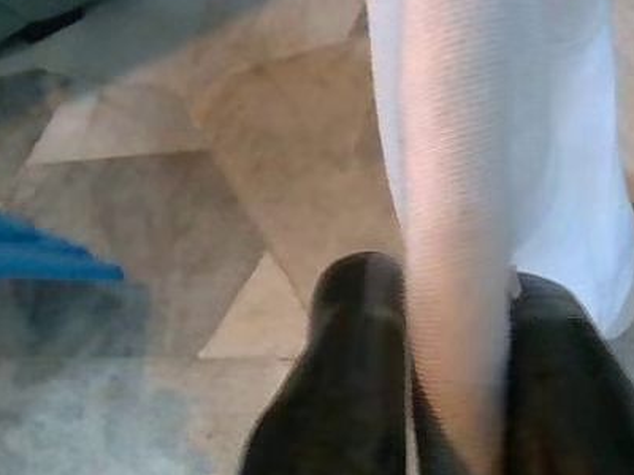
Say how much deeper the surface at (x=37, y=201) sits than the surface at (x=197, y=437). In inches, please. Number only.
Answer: 7.7
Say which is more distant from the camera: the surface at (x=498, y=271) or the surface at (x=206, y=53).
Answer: surface at (x=206, y=53)
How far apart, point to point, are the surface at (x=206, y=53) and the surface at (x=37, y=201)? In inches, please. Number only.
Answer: 13.8
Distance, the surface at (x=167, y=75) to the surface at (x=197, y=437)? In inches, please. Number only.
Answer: 21.6
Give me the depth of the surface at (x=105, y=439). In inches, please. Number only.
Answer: 35.7
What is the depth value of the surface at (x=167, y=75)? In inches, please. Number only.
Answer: 40.7
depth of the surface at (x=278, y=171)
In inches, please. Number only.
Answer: 36.3
